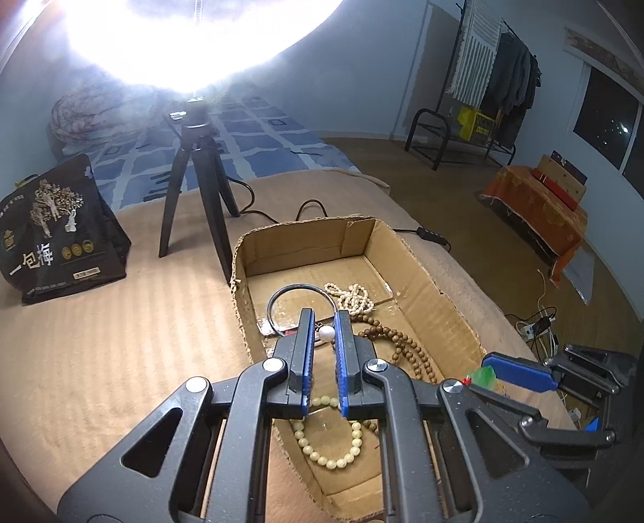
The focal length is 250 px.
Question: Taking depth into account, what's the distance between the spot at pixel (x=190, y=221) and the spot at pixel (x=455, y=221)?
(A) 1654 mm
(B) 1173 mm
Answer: B

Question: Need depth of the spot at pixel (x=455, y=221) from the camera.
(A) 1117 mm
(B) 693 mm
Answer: A

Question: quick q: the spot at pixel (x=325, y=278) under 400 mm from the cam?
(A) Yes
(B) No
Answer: A

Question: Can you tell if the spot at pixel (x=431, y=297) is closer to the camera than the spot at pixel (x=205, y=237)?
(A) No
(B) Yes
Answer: B

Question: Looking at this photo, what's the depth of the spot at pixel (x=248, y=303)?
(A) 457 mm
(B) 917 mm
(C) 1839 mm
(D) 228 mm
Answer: D

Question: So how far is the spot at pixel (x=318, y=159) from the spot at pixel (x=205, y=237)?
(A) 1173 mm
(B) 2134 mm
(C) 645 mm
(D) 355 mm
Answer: D

